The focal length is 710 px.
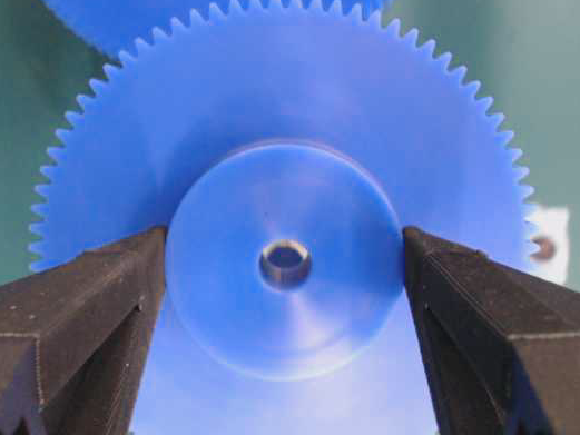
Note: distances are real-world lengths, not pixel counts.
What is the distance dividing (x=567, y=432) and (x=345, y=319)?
0.086 meters

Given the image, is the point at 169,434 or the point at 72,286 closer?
the point at 72,286

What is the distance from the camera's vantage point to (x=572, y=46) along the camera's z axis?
0.270m

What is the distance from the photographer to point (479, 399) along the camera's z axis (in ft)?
0.416

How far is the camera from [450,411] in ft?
0.425

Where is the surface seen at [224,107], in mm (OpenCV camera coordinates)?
(-15, -25, 160)

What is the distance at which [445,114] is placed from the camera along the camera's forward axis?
0.527ft

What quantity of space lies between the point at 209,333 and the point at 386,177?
5.3 centimetres

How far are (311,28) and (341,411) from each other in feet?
0.292

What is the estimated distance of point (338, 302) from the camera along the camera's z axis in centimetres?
15.8

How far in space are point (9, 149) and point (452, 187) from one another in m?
0.198

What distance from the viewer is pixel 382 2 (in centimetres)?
22.0

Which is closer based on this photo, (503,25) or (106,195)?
(106,195)

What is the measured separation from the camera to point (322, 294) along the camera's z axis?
0.518 feet

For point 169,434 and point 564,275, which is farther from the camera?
point 564,275

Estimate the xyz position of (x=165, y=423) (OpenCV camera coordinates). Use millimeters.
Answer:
(-29, 49, 168)

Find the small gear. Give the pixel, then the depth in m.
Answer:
[295, 100], 0.160 m

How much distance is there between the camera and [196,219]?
0.155 meters
